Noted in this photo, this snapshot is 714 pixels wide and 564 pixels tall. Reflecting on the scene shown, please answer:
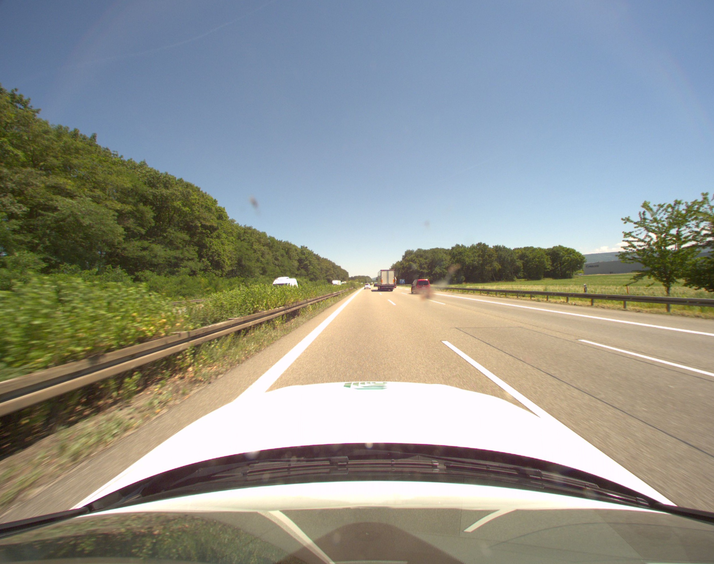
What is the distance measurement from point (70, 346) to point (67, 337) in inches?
4.8

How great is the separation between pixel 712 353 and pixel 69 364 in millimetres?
10417

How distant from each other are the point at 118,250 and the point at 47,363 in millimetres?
43704

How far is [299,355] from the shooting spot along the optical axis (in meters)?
5.74

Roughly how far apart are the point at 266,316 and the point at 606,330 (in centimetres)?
1019

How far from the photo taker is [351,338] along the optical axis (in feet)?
24.4

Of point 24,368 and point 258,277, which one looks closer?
point 24,368

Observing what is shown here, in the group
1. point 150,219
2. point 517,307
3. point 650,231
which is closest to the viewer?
point 517,307

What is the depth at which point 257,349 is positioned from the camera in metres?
6.18

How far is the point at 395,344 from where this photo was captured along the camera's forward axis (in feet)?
22.0

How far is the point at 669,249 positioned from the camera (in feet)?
54.3

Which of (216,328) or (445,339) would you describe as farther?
(445,339)

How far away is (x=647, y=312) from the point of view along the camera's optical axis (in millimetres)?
11896

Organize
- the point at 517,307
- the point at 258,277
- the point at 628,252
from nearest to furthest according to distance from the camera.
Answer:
the point at 517,307 → the point at 628,252 → the point at 258,277

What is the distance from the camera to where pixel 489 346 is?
6.22 metres

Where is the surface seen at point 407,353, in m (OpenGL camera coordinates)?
(0.96, -1.52, -5.61)

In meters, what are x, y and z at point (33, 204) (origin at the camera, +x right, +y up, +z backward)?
(-32.73, 7.50, -26.61)

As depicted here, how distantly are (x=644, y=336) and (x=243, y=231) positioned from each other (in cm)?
8428

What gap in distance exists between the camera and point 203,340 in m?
5.08

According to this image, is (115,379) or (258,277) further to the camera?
(258,277)

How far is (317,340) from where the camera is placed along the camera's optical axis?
724 cm

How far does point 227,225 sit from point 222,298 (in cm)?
6728

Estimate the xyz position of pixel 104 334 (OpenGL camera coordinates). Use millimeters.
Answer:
(-3000, -620, -3111)
